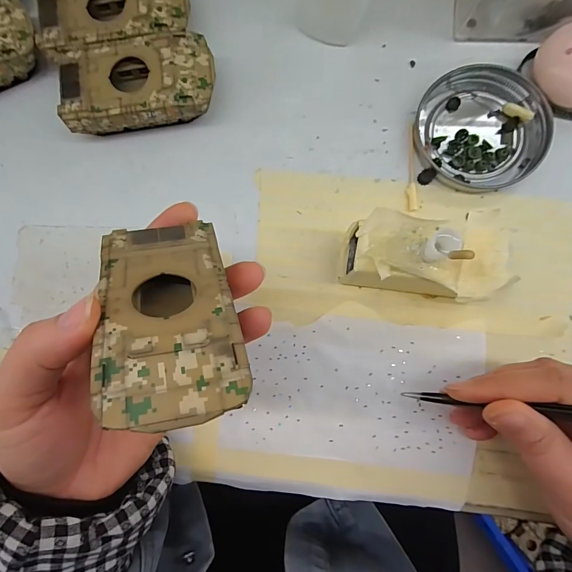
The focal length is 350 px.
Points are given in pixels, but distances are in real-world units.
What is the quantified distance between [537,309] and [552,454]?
0.096 m

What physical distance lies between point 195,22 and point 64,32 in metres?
0.084

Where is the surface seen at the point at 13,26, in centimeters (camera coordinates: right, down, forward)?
(-18.1, -16.8, 23.1)

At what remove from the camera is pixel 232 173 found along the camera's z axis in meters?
0.241

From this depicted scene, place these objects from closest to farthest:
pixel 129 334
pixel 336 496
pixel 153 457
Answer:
1. pixel 129 334
2. pixel 153 457
3. pixel 336 496

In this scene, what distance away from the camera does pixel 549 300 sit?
0.237 meters

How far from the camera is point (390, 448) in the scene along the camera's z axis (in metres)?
0.208

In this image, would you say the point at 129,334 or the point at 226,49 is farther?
the point at 226,49

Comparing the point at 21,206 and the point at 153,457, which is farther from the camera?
the point at 21,206

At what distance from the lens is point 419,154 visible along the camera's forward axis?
0.250m

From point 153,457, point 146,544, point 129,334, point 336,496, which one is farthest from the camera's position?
point 146,544

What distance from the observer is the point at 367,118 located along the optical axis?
256mm

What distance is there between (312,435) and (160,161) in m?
0.205

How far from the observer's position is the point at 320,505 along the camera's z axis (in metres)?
0.371

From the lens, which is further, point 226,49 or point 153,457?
point 226,49

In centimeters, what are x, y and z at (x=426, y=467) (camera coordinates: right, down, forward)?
(8.2, 10.9, 20.8)

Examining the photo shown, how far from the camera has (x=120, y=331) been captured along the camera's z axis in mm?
113

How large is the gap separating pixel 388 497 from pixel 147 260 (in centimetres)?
19.4

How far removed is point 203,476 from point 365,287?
0.156m

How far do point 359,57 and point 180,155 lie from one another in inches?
5.39

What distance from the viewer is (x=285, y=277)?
8.96 inches

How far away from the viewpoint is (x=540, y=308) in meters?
0.235

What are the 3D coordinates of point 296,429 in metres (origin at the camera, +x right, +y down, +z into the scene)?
(0.005, 0.089, 0.207)
